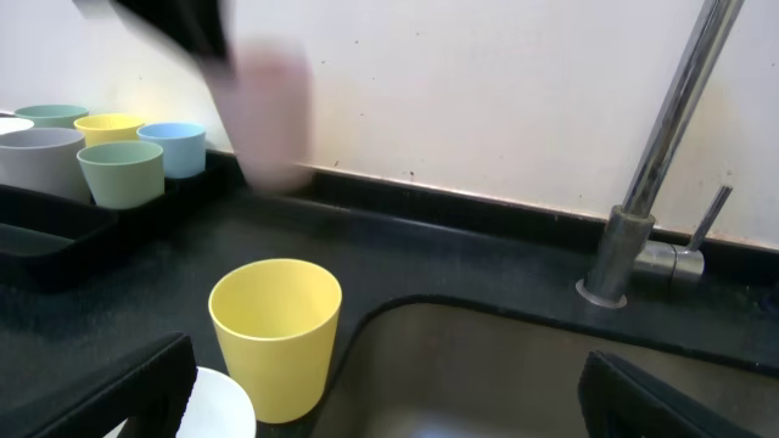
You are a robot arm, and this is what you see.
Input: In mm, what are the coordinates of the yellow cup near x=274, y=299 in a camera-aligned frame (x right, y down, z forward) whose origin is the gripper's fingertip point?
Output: (-77, 18, 173)
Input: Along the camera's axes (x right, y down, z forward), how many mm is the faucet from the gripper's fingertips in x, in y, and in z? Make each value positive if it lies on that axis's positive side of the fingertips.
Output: (221, -6, 266)
